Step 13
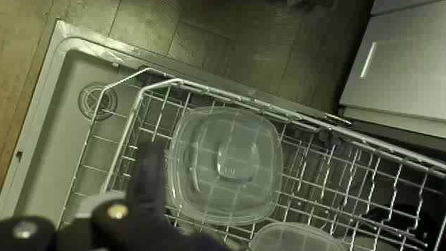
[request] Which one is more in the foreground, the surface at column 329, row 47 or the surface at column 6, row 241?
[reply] The surface at column 6, row 241, it seems.
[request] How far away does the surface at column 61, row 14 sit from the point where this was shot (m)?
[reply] The surface at column 61, row 14 sits about 1.27 metres away.
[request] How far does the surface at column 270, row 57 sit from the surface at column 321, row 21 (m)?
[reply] Approximately 0.16 metres.
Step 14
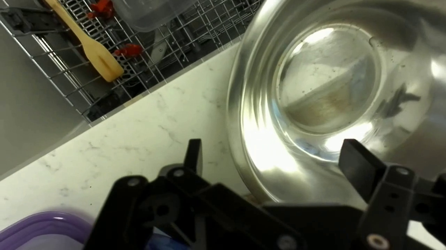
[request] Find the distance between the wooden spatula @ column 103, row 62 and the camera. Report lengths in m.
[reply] I'd say 0.62 metres.
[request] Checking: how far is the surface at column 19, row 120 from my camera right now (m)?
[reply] About 0.51 metres.
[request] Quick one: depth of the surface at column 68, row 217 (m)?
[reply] Close to 0.30 metres.
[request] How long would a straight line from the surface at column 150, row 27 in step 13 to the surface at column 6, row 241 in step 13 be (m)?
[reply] It's about 1.26 metres.
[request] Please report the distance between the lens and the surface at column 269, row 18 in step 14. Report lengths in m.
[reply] The camera is 0.19 metres from the surface at column 269, row 18 in step 14.
